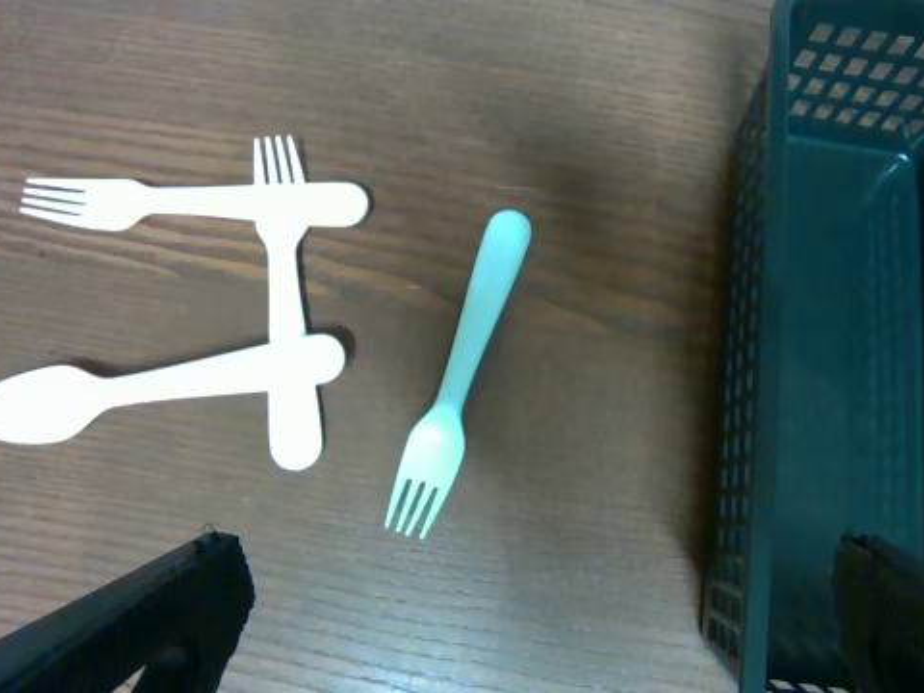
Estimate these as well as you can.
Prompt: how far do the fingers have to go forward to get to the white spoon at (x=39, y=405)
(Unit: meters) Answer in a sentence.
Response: In the gripper's forward direction, the gap from the tips to the white spoon at (x=39, y=405) measures 0.160 m.

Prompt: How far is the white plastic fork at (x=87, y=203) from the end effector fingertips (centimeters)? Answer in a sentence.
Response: Measured from the fingertips, the white plastic fork at (x=87, y=203) is 31.5 cm away.

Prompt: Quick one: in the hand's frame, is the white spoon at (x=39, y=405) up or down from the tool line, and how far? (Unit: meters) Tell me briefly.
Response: Go 0.069 m down.

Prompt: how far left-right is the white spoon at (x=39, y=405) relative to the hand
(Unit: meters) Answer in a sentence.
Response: For the fingers to line up with the white spoon at (x=39, y=405), the hand should shift 0.215 m left.

